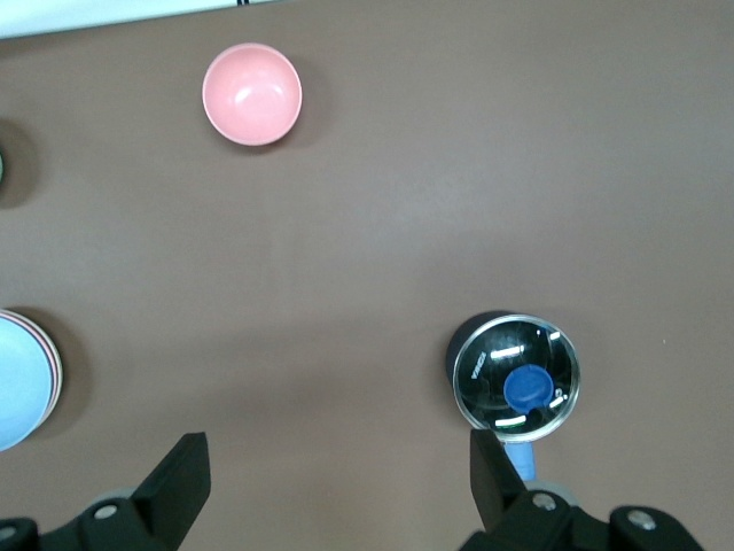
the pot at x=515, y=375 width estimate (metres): 0.173
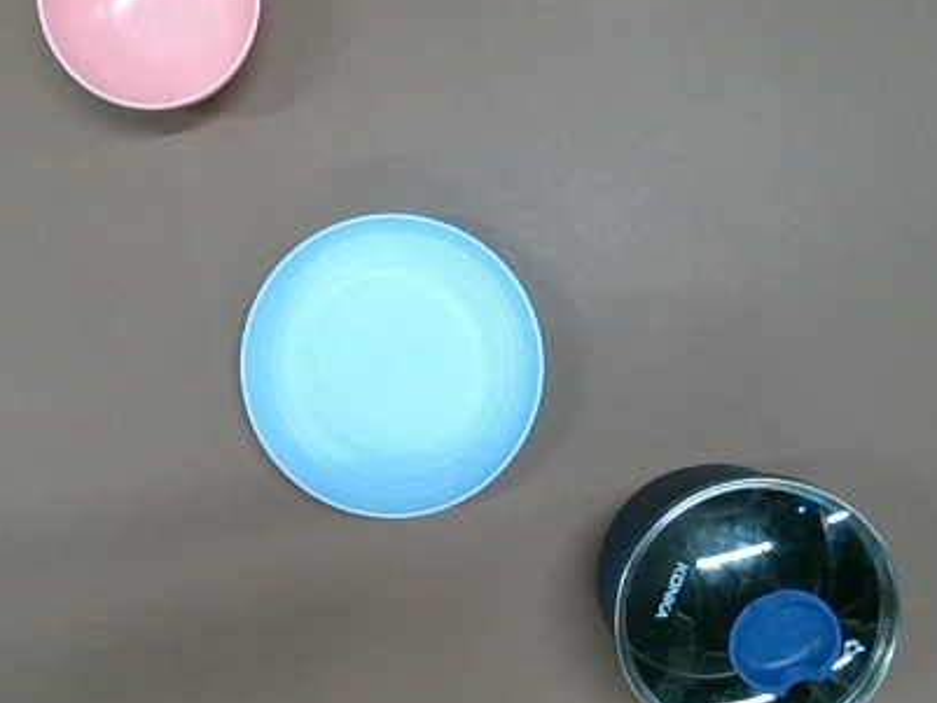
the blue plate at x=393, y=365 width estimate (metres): 0.198
